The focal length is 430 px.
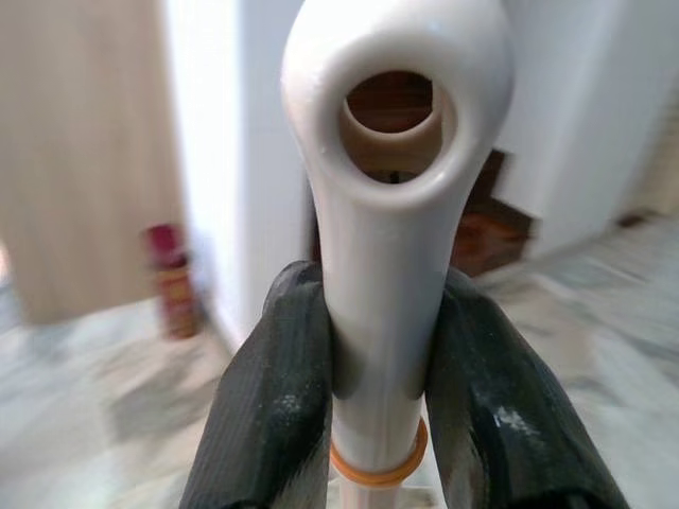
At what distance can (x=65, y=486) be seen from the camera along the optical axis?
0.824m

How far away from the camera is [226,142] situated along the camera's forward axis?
0.809 meters

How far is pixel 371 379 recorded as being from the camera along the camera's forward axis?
0.079 m

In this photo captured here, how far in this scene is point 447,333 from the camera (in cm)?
7.4

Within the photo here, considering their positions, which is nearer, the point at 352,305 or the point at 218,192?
the point at 352,305

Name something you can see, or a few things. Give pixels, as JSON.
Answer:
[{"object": "broom handle", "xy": [390, 190]}]

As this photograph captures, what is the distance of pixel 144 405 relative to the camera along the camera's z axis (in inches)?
38.37

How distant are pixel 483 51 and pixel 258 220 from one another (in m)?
0.797

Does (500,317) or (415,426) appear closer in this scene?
(500,317)

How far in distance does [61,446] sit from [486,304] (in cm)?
107.9

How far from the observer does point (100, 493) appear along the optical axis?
0.818m

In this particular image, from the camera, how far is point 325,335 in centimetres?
6.6

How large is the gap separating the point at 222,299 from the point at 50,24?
66.9cm

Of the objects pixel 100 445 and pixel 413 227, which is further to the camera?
pixel 100 445

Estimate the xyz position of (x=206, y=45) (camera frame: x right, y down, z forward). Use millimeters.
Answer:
(-252, -384, 788)

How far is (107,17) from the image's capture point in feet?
2.965

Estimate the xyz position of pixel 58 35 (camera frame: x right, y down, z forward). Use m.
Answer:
(-0.584, -0.448, 0.880)
